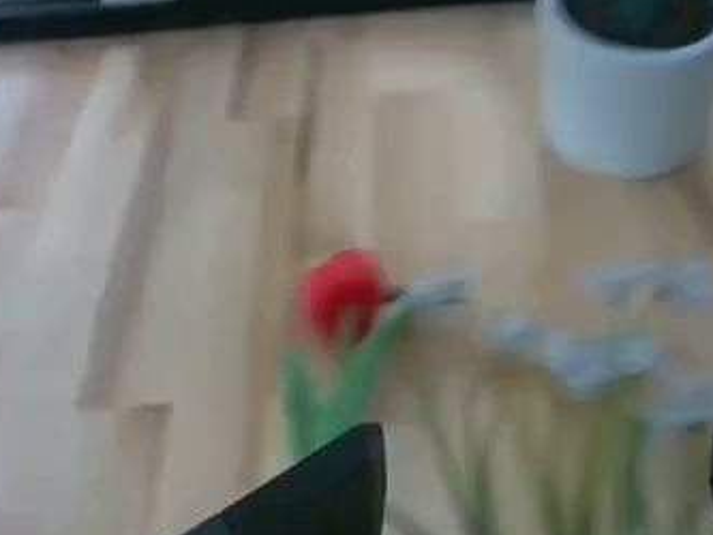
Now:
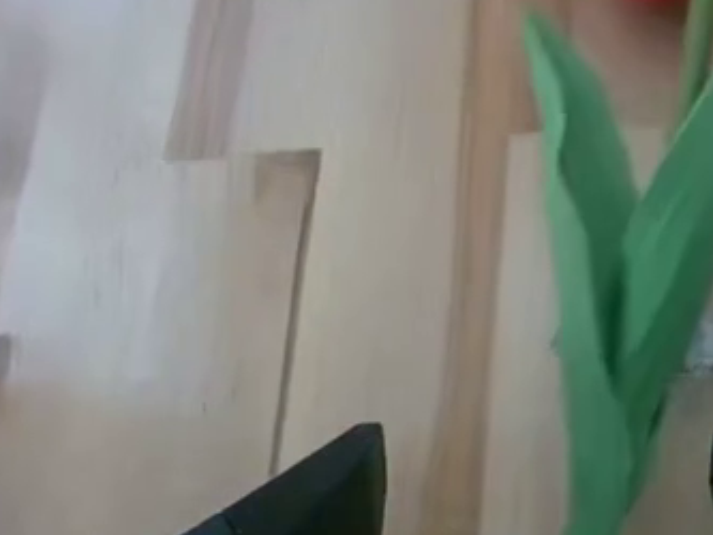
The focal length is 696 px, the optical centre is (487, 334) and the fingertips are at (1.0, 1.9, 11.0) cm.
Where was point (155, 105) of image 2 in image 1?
[69, 380]
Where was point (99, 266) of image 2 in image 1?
[26, 471]
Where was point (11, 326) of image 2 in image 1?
out of view
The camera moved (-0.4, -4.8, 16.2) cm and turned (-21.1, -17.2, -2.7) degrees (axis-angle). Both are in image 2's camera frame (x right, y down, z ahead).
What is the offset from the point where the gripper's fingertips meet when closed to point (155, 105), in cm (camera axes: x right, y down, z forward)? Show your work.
In image 1: (69, 380)
Lens distortion: small
Corrected for the turn = (69, 380) rotated by (21.1, 17.2, 2.7) degrees = (310, 112)
Shift in x = 310 - 155 = 155 px
Pixels from centre = 310 - 487 = -177 px
Depth = (focal length * move right - pixels from centre * move ahead) / shift = (696 * (-0.4) - (-177) * 16.2) / 155 = (-278.4 - (-2867.4)) / 155 = 2589 / 155 = 16.7 cm
Right of the camera = (x - centre x) * depth / focal length = (155 - 487) * 16.7 / 696 = -8.0 cm
Down from the camera = (y - centre y) * depth / focal length = (105 - 334) * 16.7 / 696 = -5.5 cm
From the fingertips = (right, down, depth) - fingertips = (-8.0, -5.5, 16.7) - (1.0, 1.9, 11.0) = (-9.0, -7.4, 5.7) cm
Between the fingers? no
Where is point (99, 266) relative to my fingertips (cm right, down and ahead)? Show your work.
In image 1: (26, 471)
Lens distortion: small
Corrected for the turn = (26, 471) rotated by (21.1, 17.2, 2.7) degrees = (285, 194)
Shift in x = 285 - 99 = 186 px
Pixels from centre = 285 - 487 = -202 px
Depth = (focal length * move right - pixels from centre * move ahead) / shift = (696 * (-0.4) - (-202) * 16.2) / 186 = (-278.4 - (-3272.4)) / 186 = 2994 / 186 = 16.1 cm
Right of the camera = (x - centre x) * depth / focal length = (99 - 487) * 16.1 / 696 = -9.0 cm
Down from the camera = (y - centre y) * depth / focal length = (266 - 334) * 16.1 / 696 = -1.6 cm
From the fingertips = (right, down, depth) - fingertips = (-9.0, -1.6, 16.1) - (1.0, 1.9, 11.0) = (-10.0, -3.5, 5.1) cm
Between the fingers? no
